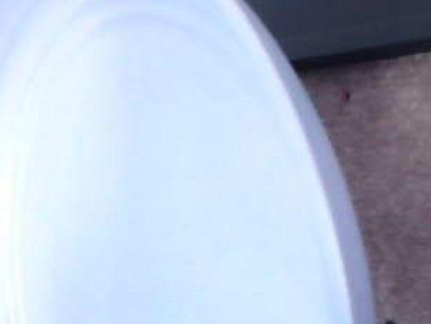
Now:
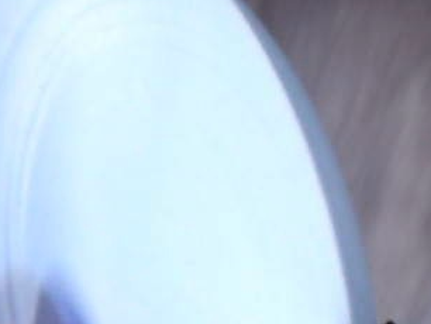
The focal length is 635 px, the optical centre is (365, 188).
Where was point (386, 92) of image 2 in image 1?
hidden
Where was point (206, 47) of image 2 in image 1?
[75, 86]
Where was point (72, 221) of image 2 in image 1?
out of view
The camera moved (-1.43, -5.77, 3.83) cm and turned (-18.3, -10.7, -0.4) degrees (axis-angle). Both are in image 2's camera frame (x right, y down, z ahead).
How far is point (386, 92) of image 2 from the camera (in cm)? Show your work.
In image 1: hidden, so can't triangulate
Estimated depth ~ 22.6 cm
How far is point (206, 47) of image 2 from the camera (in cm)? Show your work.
In image 1: (75, 86)
Lens distortion: small
Corrected for the turn = (75, 86) rotated by (18.3, 10.7, 0.4) degrees = (188, -128)
Disparity in y = -128 - 47 = -175 px
Pixels from centre = -128 - 188 = -316 px
Depth = (focal length * move down - pixels from centre * move ahead) / disparity = (635 * (-5.77) - (-316) * 3.83) / (-175) = (-3663.95 - (-1210.28)) / (-175) = -2453.67 / (-175) = 14.0 cm
